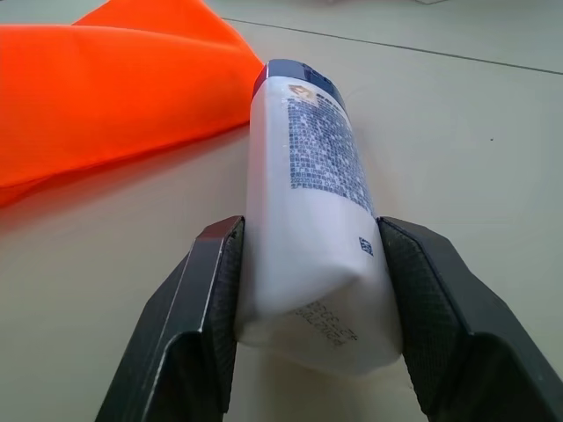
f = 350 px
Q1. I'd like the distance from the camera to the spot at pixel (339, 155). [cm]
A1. roughly 10.0 cm

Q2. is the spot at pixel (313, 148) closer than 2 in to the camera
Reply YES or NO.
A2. NO

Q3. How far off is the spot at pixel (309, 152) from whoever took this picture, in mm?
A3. roughly 95 mm

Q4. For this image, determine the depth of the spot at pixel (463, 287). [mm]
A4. roughly 62 mm

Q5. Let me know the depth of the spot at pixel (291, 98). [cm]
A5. roughly 11.9 cm

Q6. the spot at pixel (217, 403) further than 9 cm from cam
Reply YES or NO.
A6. NO

